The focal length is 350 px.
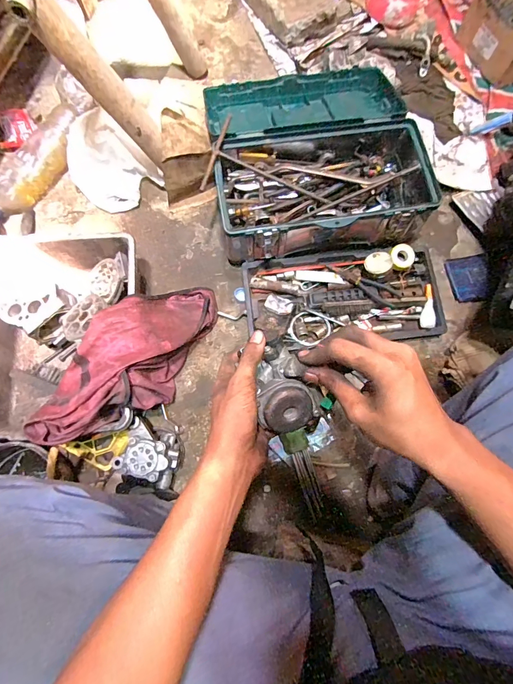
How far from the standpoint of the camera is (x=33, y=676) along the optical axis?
26.4 centimetres

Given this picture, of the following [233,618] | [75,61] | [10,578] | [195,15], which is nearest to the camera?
[10,578]

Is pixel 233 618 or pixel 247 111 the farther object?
pixel 247 111

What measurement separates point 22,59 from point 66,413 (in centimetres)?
89.4

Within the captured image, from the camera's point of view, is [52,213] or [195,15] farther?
[195,15]

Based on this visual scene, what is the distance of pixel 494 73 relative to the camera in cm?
91.0

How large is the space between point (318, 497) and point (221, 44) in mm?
1181

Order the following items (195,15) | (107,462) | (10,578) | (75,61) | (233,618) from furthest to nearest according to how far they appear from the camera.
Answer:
(195,15) > (107,462) > (75,61) > (233,618) > (10,578)

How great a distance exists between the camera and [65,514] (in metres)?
0.327

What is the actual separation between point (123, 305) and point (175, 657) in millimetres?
521

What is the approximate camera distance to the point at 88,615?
0.930 ft

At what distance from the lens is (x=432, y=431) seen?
11.36 inches

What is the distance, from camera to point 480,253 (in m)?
0.840

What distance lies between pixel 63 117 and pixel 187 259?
0.460 meters

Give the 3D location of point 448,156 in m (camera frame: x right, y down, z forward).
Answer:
(0.488, -0.470, 0.897)

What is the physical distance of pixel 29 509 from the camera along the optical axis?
12.09 inches

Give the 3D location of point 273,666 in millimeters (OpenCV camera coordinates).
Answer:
(16, 308, 336)

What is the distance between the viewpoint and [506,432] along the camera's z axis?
0.368m

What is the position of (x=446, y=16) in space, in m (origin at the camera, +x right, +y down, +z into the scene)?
(0.527, -0.904, 0.980)

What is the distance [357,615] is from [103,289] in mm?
707

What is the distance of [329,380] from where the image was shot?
12.77 inches

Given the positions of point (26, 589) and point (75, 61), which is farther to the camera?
point (75, 61)

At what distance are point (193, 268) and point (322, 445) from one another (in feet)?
1.612
